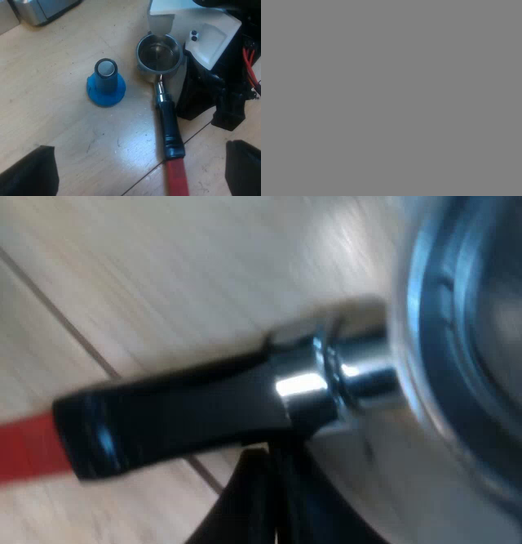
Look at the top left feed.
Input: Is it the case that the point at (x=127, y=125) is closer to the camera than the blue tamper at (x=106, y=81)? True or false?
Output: False.
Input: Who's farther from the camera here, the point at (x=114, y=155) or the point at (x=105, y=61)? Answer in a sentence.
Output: The more distant is the point at (x=114, y=155).
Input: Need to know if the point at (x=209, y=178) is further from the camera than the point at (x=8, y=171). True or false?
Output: True.
